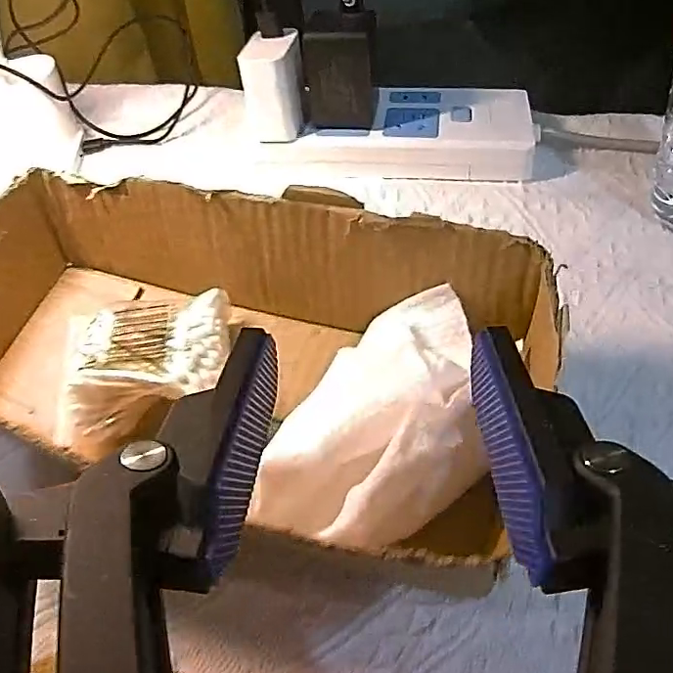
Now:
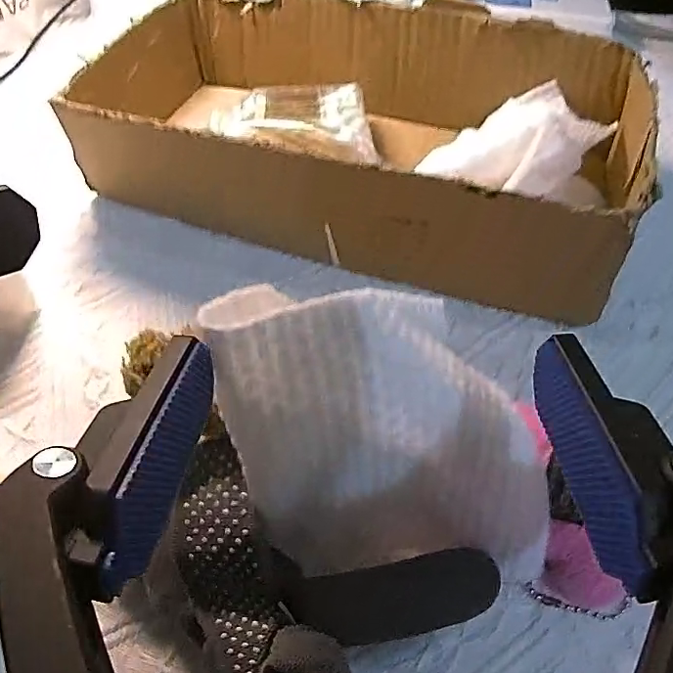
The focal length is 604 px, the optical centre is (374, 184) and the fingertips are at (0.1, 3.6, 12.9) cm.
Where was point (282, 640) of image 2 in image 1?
out of view
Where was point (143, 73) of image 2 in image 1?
out of view
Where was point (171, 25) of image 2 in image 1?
[18, 217]
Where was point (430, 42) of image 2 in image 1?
[297, 238]
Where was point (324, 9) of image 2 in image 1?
[173, 199]
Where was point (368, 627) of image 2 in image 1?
out of view
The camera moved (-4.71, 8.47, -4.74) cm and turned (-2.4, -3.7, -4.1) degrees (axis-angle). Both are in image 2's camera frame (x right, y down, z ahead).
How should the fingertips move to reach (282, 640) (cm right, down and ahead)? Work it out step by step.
Same point in image 1: out of view, so can't triangulate
Depth ≈ 11.4 cm
Right of the camera ≈ -2.2 cm
Down from the camera ≈ 11.0 cm
From the fingertips = (right, down, depth) - fingertips = (-2.2, 11.0, 11.4) - (0.1, 3.6, 12.9) = (-2.3, 7.4, -1.5) cm
Would the fingertips close on that exact spot? no
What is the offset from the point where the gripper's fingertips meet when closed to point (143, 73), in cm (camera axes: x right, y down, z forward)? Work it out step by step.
Same point in image 1: out of view, so can't triangulate
Depth ≈ 31.9 cm
Right of the camera ≈ -13.0 cm
Down from the camera ≈ -6.2 cm
From the fingertips = (right, down, depth) - fingertips = (-13.0, -6.2, 31.9) - (0.1, 3.6, 12.9) = (-13.1, -9.8, 19.0) cm
Would the fingertips close on that exact spot? no
